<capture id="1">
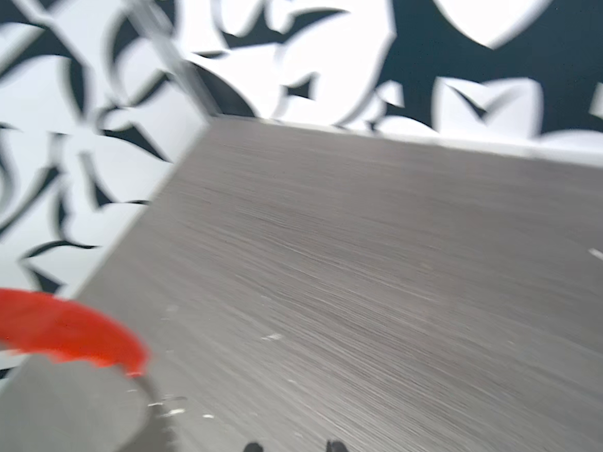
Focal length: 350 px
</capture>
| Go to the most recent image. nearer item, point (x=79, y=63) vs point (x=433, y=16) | point (x=433, y=16) |
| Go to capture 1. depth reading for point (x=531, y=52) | 16 inches |
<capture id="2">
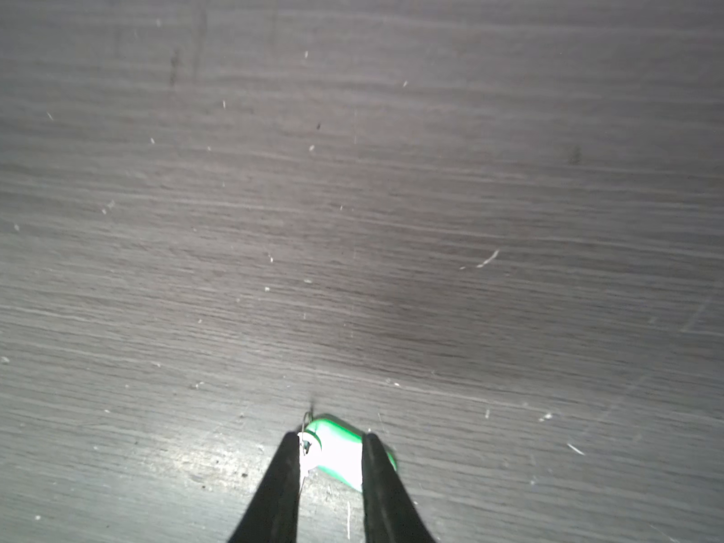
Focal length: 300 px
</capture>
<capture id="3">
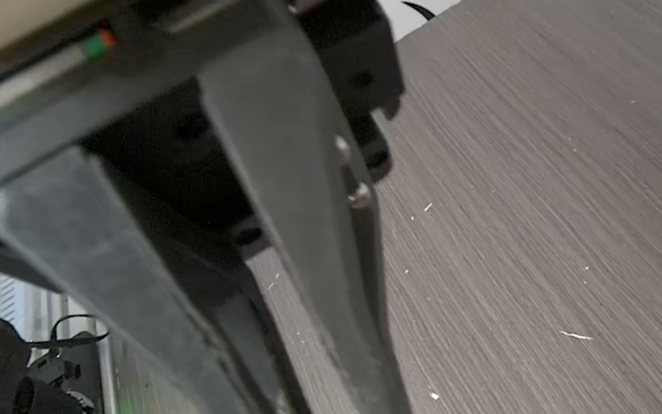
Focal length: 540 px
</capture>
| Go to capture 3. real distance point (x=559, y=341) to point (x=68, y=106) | 14 inches |
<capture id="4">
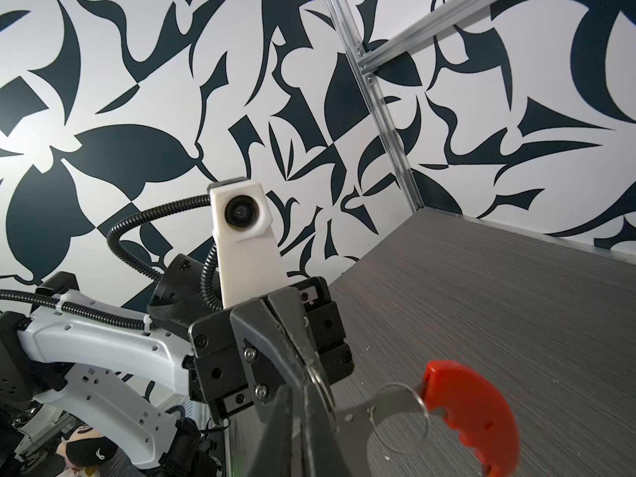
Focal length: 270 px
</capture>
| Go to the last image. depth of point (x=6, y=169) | 19 inches |
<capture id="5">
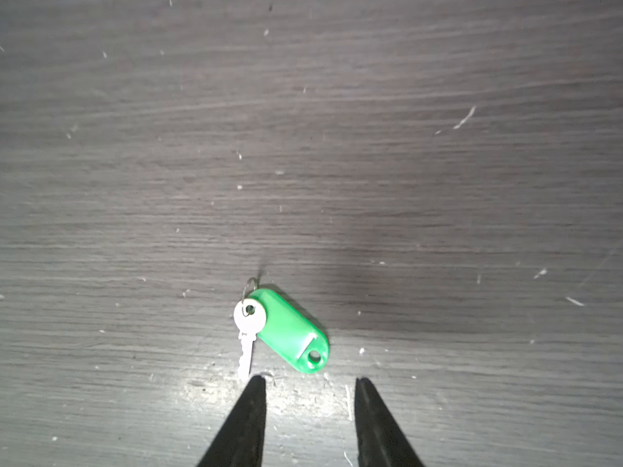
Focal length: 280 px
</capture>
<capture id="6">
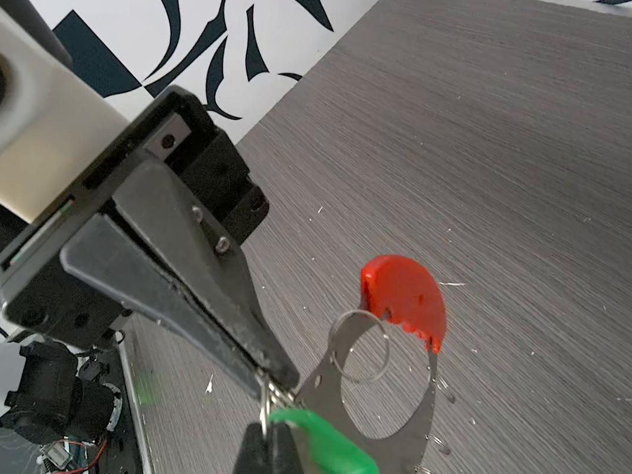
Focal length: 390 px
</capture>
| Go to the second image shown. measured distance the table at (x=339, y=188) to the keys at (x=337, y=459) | 5 inches |
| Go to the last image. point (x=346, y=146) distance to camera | 22 inches |
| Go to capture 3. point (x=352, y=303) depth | 4 inches |
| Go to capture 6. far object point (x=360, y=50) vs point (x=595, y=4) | point (x=360, y=50) |
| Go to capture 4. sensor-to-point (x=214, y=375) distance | 6 inches |
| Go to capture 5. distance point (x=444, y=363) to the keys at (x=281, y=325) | 3 inches |
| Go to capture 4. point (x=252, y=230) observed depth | 7 inches |
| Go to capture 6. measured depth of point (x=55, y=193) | 5 inches |
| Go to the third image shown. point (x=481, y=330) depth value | 16 inches |
